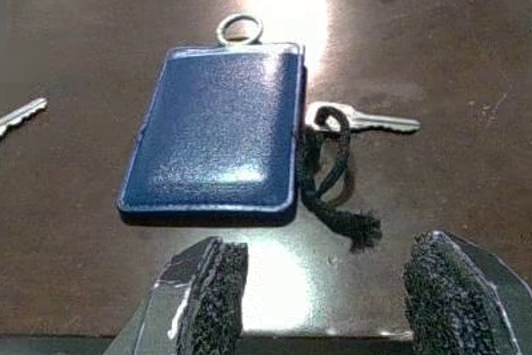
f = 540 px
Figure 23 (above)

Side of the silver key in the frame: right.
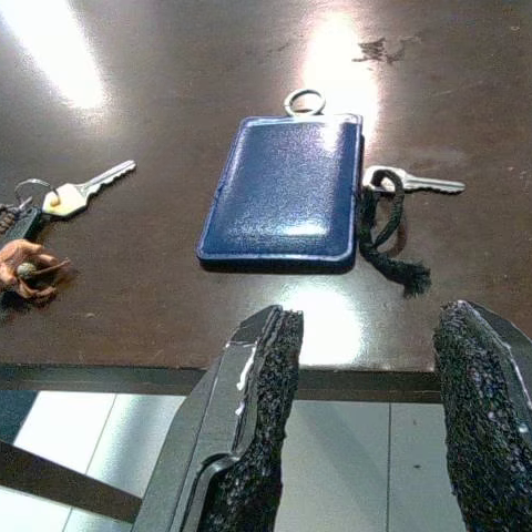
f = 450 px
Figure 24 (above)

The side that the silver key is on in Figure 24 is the left.
